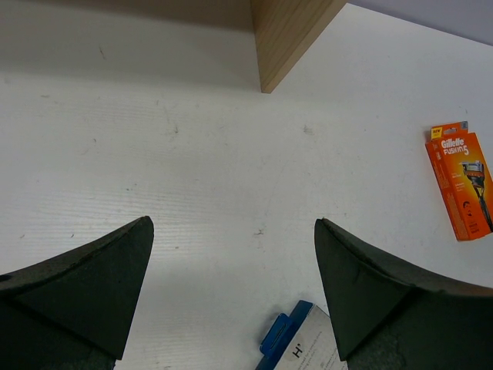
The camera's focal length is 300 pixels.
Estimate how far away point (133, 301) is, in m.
0.124
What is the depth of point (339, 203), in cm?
44.5
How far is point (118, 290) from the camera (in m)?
0.109
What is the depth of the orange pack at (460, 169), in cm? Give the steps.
Physical span ≈ 19.5 cm
Edge pixels: (446, 125), (483, 235)
Span in pixels = √((483 - 446)² + (235 - 125)²) = 116 px
Distance = focal length · physical span / span in pixels = 300 · 19.5 / 116 = 50.4 cm
